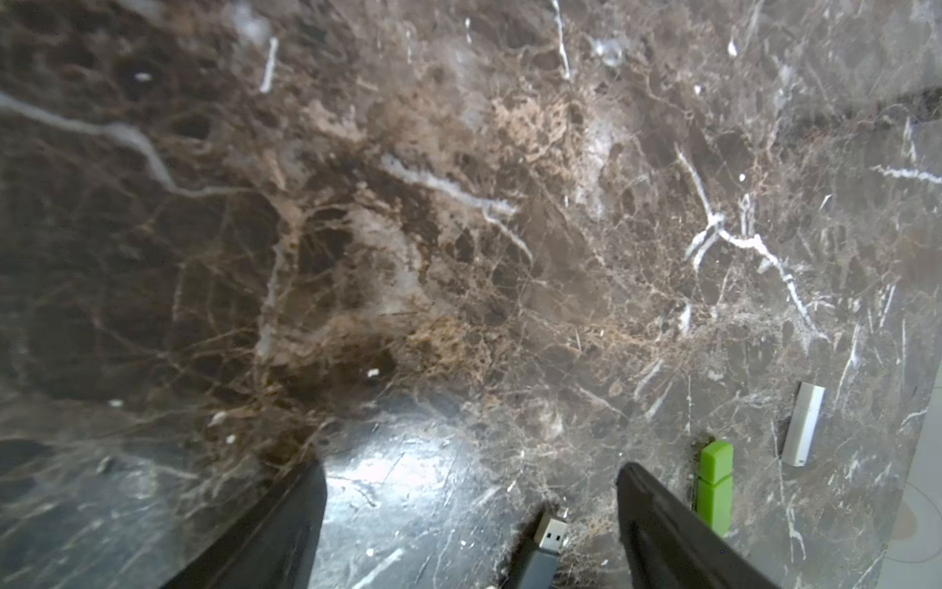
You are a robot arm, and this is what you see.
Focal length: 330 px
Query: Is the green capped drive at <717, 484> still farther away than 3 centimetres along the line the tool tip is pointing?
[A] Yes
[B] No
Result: [A] Yes
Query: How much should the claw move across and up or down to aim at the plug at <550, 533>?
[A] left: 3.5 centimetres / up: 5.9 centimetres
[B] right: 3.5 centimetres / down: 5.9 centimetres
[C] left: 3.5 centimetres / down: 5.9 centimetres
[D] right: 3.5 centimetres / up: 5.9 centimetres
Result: [B] right: 3.5 centimetres / down: 5.9 centimetres
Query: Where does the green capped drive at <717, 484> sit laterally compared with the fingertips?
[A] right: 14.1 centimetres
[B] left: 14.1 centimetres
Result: [A] right: 14.1 centimetres
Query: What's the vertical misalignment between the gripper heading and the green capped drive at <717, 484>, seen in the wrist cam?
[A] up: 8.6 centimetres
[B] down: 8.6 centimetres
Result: [B] down: 8.6 centimetres
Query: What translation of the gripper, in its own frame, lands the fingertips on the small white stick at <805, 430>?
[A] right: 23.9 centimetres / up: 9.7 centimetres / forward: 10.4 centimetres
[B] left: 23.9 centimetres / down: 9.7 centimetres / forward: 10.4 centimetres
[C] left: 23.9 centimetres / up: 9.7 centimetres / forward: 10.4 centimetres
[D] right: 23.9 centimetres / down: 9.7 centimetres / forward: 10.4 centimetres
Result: [D] right: 23.9 centimetres / down: 9.7 centimetres / forward: 10.4 centimetres
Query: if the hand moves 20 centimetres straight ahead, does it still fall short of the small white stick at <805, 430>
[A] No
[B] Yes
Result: [A] No
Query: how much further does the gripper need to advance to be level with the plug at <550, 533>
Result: 1.9 centimetres
